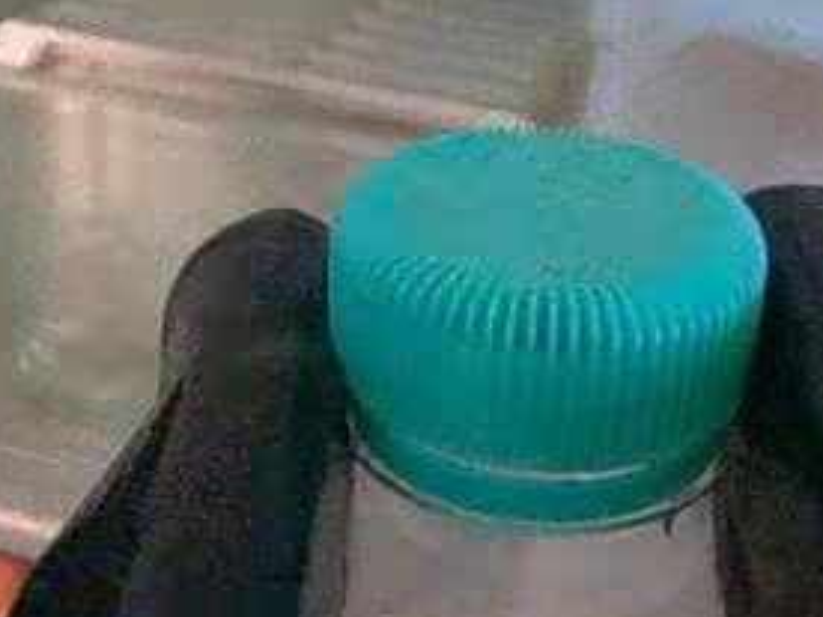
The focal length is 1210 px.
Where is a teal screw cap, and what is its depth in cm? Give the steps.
Pixel: (550, 332)
Edge pixels: (329, 332), (755, 332)
Size in the image = 755 − 329 = 426 px
Actual size ≈ 2.7 cm
Distance = focal length × actual size / size in the image = 1210 × 2.7 / 426 = 7.7 cm
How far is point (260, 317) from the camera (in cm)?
7.9
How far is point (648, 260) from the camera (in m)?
0.076
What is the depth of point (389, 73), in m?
0.607
